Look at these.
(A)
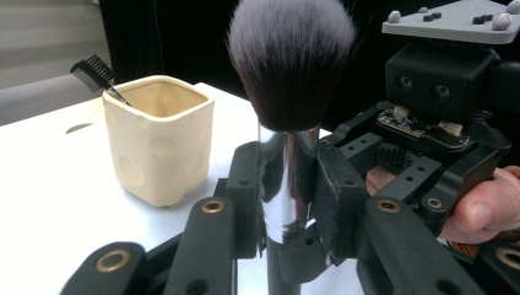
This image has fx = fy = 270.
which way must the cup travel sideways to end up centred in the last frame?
Right.
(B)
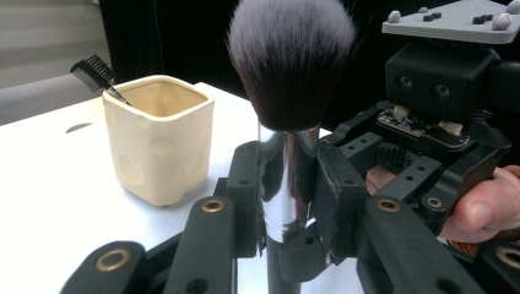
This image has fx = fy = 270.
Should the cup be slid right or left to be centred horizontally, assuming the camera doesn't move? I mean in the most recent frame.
Right.
